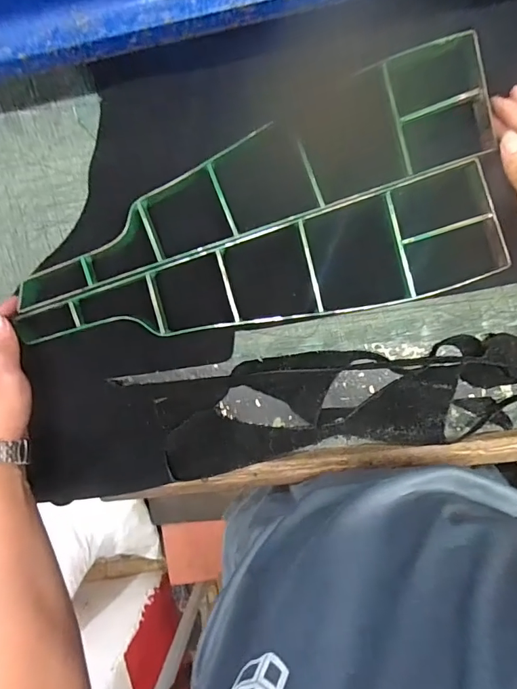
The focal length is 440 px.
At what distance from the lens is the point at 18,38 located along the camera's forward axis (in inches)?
13.82

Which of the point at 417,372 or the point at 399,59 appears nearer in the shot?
the point at 399,59

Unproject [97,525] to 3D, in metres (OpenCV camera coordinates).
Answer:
(-0.523, 0.590, 1.441)

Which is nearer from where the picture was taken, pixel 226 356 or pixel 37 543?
pixel 37 543

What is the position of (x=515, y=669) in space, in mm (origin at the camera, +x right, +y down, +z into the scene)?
(102, 129, 176)

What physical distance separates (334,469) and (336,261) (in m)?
0.257

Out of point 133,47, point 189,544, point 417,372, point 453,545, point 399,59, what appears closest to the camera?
point 453,545

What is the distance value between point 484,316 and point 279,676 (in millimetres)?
374

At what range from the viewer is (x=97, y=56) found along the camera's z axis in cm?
36.2

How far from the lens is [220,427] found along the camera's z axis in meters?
0.505

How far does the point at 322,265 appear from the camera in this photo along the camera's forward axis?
566 mm

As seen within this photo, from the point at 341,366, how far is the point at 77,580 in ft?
4.345

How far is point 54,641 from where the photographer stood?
0.352 meters

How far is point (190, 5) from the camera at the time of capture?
335 mm

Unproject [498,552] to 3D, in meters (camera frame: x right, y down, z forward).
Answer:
(0.137, 0.119, 0.253)

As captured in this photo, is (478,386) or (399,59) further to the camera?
(478,386)

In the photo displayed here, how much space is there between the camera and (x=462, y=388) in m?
0.475

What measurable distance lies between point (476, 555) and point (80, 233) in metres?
0.448

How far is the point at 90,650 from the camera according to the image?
1.224 m

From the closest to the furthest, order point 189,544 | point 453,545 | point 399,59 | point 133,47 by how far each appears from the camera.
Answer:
point 453,545
point 133,47
point 399,59
point 189,544

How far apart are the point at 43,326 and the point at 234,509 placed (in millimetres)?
323

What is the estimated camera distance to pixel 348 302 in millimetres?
577

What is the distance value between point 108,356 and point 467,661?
41.8cm
